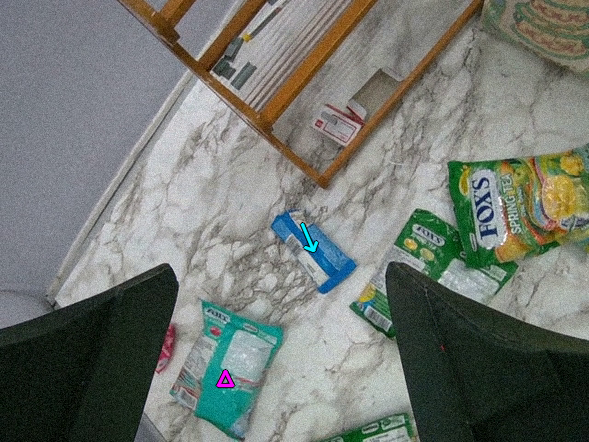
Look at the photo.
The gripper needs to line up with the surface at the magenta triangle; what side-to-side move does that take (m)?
0.089 to the left

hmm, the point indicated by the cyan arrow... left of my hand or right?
right

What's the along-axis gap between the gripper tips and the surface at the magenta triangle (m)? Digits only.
0.073

